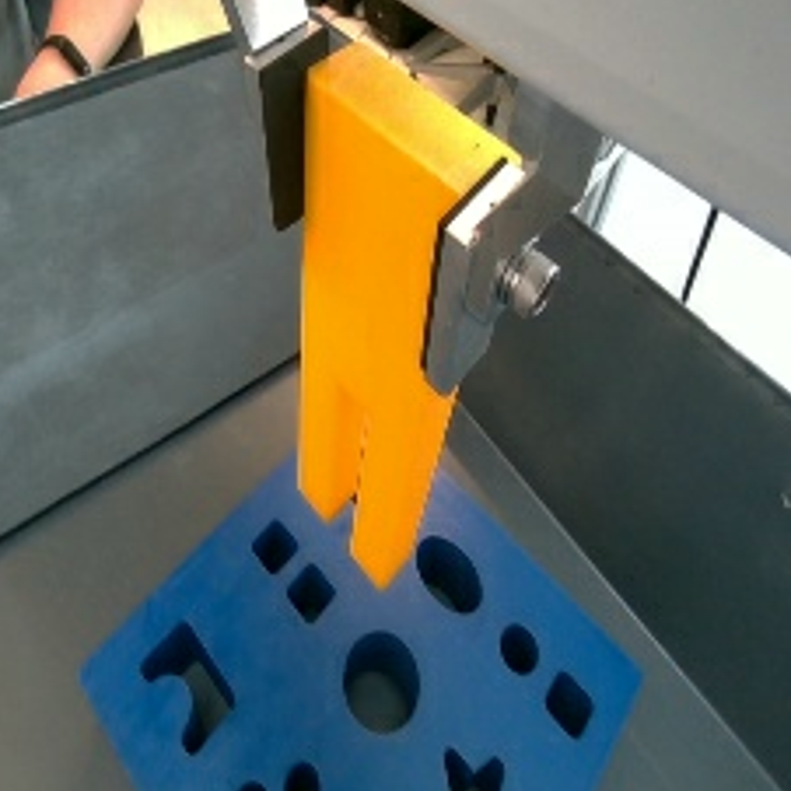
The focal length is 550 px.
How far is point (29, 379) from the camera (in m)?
0.39
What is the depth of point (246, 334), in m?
0.47
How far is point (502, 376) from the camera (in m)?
0.43
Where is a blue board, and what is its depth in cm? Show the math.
Position in the image: (267, 680)
Opposite edges: (103, 644), (614, 644)
Apparent span = 614 - 103 = 511 px
Actual span ~ 29.6 cm
Depth = focal length * actual span / apparent span = 550 * 29.6 / 511 = 31.9 cm
